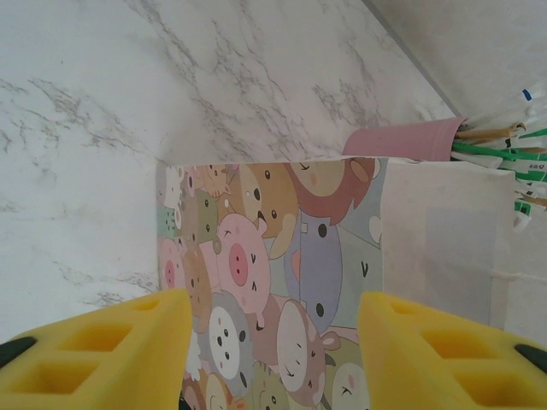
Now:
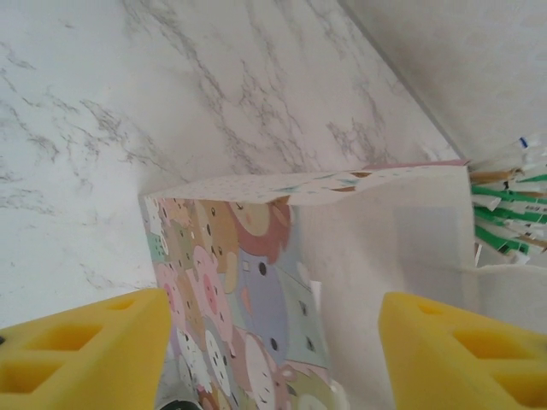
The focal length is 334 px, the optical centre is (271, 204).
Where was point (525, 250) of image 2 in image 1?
[526, 211]
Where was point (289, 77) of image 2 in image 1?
[267, 37]
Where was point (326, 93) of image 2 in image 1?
[309, 53]
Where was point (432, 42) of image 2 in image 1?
out of view
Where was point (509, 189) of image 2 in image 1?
[511, 147]
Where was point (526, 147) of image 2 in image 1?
[529, 99]
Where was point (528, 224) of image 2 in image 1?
[530, 182]
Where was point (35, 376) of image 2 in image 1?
on the gripper
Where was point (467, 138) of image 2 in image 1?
[462, 93]
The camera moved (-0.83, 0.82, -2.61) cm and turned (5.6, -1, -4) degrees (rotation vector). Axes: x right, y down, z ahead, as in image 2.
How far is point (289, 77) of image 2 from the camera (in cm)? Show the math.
In image 1: (267, 37)
Lens distortion: small
Without the rotation = (267, 37) rotated by (-5.6, 1, 4) degrees = (283, 76)
Parallax in x = 283 - 289 = -6 px, too small to triangulate
Depth by eye ≈ 44.0 cm
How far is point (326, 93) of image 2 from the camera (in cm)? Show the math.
In image 1: (309, 53)
Lens distortion: small
Without the rotation = (309, 53) rotated by (-5.6, 1, 4) degrees = (322, 94)
Parallax in x = 322 - 326 = -4 px, too small to triangulate
Depth by eye ≈ 47.9 cm
